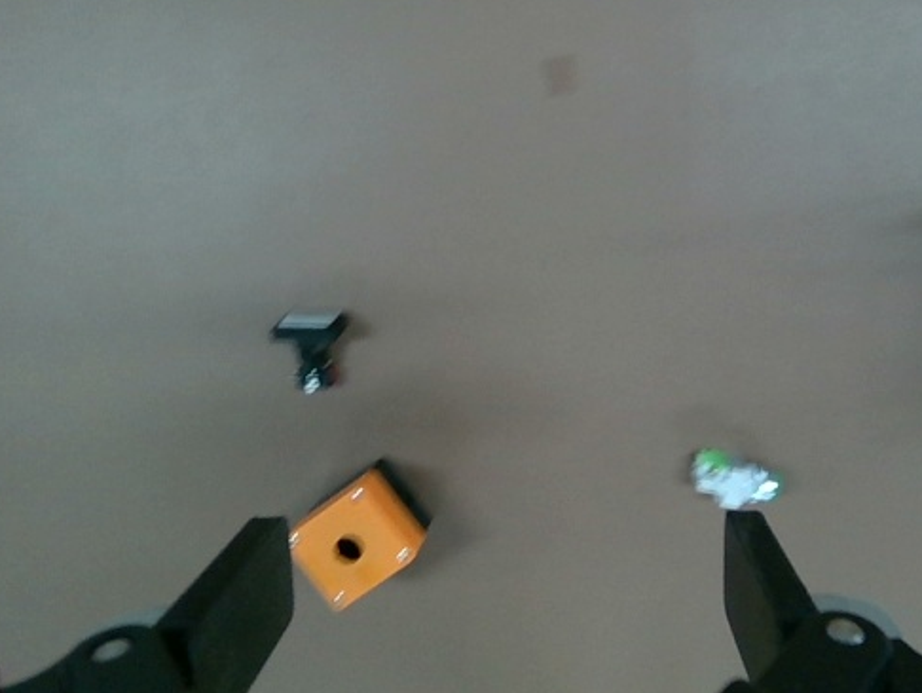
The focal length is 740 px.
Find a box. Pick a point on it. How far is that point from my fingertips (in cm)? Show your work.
Where the fingertips would meet: pixel (511, 531), depth ≈ 16.4 cm
Box: pixel (357, 538), depth ≈ 55.5 cm
Forward = object depth - fingertip depth = 55.5 - 16.4 = 39.1 cm
Right of the fingertips ≈ -14.2 cm
Down from the fingertips ≈ 15.4 cm
Distance = sqrt(forward^2 + right^2 + down^2) = sqrt(39.1^2 + (-14.2)^2 + 15.4^2) = 44.4 cm
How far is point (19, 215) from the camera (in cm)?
60.7
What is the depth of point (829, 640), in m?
0.102
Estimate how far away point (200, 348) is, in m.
0.612
